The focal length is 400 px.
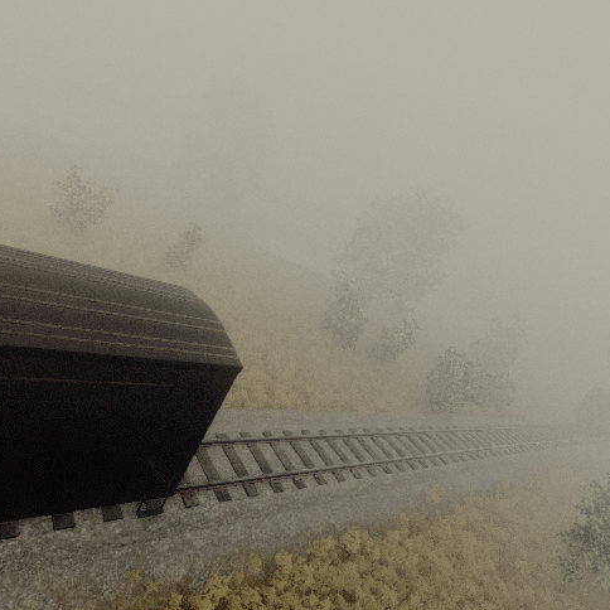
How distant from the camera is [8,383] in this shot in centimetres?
577

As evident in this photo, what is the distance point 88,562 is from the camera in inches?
335

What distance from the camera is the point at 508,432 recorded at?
101ft

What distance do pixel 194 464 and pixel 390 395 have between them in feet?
52.7

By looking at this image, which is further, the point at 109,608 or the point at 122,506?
the point at 122,506

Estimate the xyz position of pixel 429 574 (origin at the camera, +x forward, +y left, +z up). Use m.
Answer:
(13.76, -3.95, -8.60)

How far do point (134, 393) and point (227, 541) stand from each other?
576 centimetres

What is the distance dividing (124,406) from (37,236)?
734 inches

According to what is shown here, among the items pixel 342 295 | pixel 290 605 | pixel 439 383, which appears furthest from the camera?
pixel 342 295

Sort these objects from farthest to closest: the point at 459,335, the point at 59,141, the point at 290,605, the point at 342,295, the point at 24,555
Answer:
the point at 459,335 → the point at 59,141 → the point at 342,295 → the point at 290,605 → the point at 24,555

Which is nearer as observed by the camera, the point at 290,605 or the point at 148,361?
the point at 148,361

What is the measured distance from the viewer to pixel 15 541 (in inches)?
314

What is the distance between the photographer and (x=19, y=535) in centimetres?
804

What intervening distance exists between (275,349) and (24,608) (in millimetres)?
17243

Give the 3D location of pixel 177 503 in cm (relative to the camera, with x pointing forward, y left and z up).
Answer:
(1068, 335, -513)

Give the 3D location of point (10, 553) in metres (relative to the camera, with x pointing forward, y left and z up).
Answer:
(7.77, 5.65, -4.74)

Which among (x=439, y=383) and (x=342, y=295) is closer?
(x=439, y=383)

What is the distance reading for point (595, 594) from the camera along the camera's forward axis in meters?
18.0

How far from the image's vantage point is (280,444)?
15.3 meters
